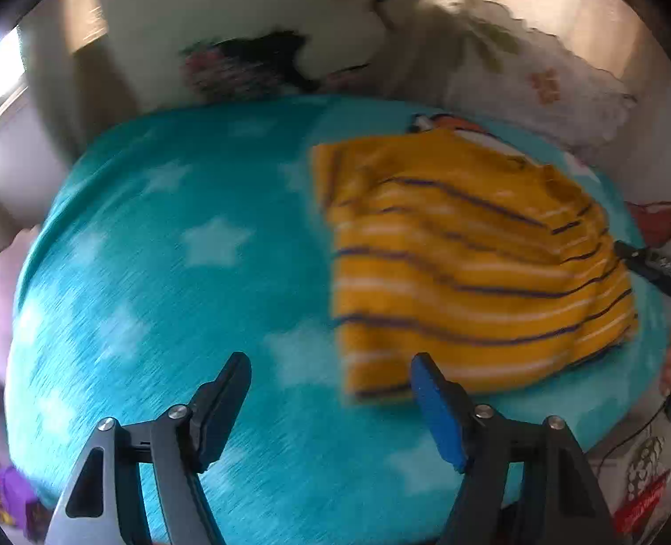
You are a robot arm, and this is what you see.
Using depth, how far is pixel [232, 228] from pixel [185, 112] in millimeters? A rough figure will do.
about 239 mm
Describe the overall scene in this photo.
A striped garment lies partly folded on a fuzzy surface covered with a star pattern. Pale fabrics with floral designs are in the background, and dark gripper fingers reach in from the bottom edge. Another dark gripper-like part is visible at the right edge.
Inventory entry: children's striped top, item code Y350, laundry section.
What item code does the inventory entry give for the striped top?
Y350
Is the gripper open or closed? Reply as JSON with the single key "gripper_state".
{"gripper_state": "open"}
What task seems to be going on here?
A garment seems to be being folded or straightened out.
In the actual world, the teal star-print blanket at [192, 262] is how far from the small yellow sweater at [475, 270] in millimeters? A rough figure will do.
about 225 mm
